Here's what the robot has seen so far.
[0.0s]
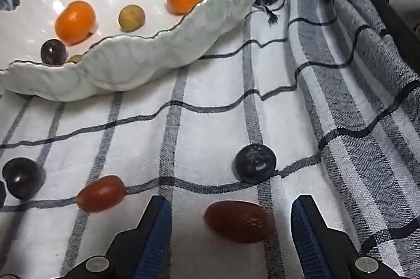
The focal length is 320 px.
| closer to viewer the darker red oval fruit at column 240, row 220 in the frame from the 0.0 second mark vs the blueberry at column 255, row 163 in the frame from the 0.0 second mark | the darker red oval fruit |
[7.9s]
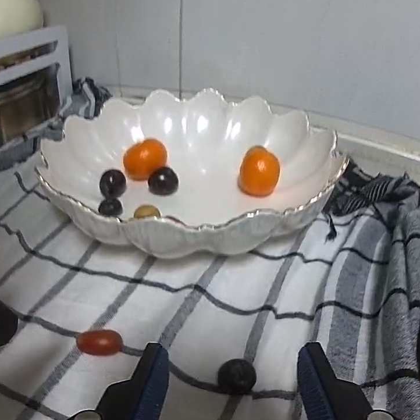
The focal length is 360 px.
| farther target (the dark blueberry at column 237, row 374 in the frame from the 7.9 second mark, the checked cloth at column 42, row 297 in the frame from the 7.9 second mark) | the checked cloth |
